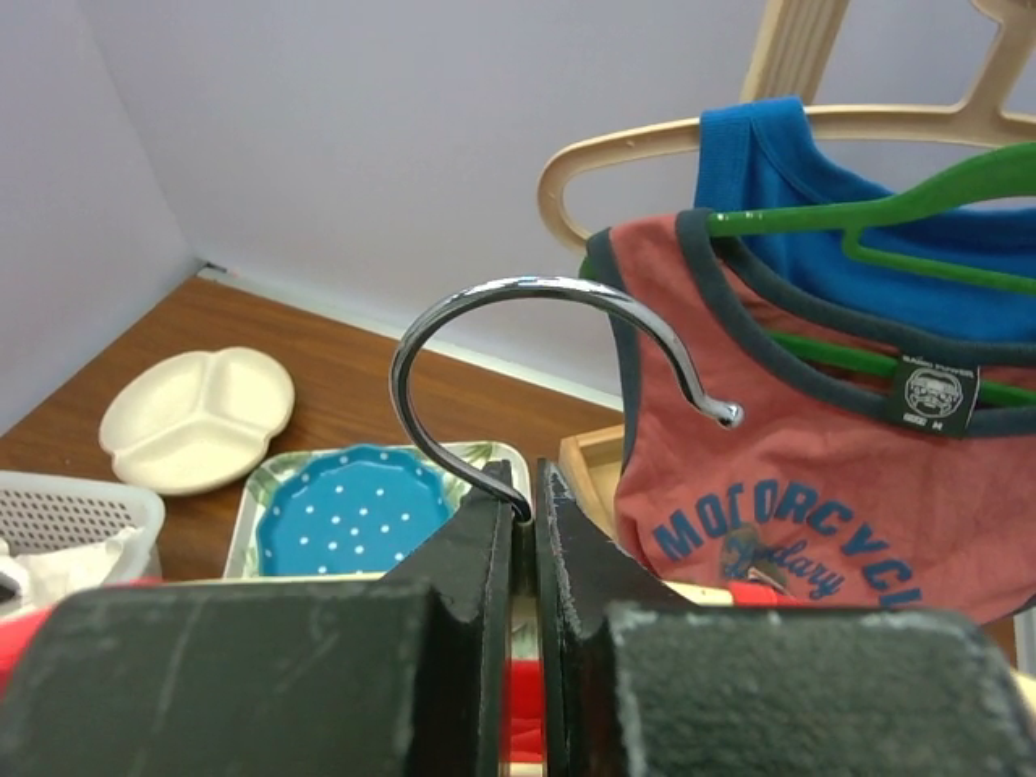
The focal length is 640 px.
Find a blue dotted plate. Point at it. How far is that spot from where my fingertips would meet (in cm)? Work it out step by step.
Where the fingertips would meet: at (524, 475), depth ≈ 14.9 cm
Blue dotted plate: at (358, 509), depth ≈ 67.3 cm
Ahead = object depth − fingertip depth = 67.3 − 14.9 = 52.4 cm
Right of the fingertips ≈ -18.1 cm
Down from the fingertips ≈ 9.9 cm
Distance = √(ahead² + right² + down²) = √(52.4² + (-18.1)² + 9.9²) = 56.3 cm
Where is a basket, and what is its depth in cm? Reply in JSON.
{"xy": [49, 510], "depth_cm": 59.9}
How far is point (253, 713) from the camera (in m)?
0.030
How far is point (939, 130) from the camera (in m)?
0.297
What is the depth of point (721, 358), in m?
0.359
